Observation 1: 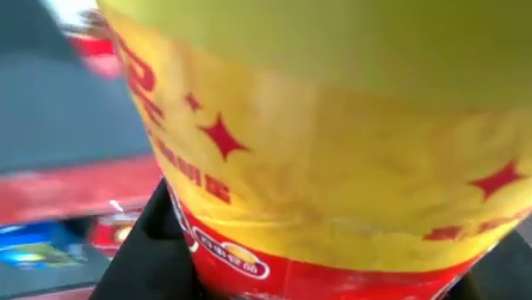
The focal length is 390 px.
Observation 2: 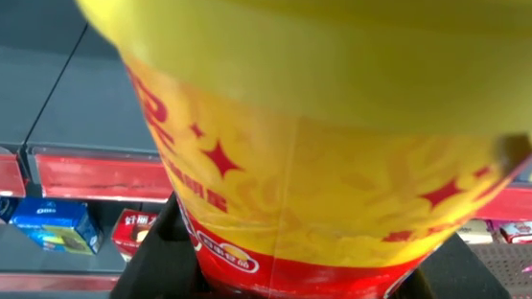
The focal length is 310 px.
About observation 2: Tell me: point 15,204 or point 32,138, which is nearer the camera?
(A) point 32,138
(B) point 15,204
A
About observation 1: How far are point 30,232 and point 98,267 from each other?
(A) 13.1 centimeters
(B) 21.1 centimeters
A
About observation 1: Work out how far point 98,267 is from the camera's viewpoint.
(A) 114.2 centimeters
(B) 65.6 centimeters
B
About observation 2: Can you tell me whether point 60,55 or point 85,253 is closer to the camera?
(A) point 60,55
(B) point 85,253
A
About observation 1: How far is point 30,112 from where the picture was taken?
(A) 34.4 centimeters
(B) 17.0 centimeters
A
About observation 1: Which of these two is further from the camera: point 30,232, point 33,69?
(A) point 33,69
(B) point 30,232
B
